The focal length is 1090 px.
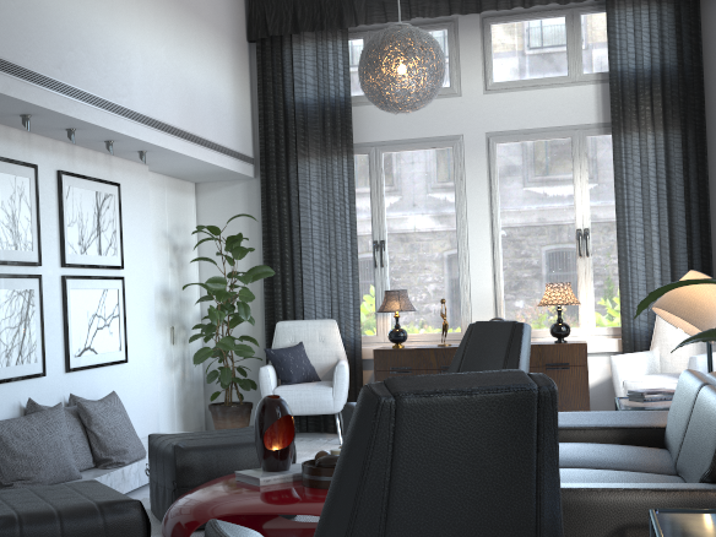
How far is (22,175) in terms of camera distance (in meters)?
5.34

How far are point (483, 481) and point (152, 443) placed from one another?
3.15 metres

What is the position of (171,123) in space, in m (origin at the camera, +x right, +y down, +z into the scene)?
(-1.11, -0.86, 6.39)

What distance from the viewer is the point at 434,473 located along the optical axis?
2001mm

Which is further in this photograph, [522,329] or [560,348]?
[560,348]

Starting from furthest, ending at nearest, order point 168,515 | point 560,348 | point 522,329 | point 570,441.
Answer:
1. point 560,348
2. point 522,329
3. point 570,441
4. point 168,515

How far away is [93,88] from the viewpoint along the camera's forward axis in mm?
5354

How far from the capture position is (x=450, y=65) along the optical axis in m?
7.81

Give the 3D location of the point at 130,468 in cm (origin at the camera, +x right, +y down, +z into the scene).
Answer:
(-118, 104, 555)

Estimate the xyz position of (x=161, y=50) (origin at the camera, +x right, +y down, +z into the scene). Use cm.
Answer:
(-115, -127, 629)

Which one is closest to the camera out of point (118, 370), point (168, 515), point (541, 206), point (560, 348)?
point (168, 515)

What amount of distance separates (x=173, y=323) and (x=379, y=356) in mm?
1478

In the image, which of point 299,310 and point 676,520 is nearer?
point 676,520

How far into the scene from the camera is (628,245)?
24.4ft

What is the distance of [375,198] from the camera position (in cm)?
790

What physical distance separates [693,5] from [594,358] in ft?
7.99

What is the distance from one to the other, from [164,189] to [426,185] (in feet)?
6.11

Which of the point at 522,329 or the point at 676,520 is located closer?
the point at 676,520

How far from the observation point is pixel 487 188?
7.75 meters

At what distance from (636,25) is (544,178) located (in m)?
1.17

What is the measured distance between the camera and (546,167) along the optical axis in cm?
770

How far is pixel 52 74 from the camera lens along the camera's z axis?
492cm

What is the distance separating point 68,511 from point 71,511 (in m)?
0.01
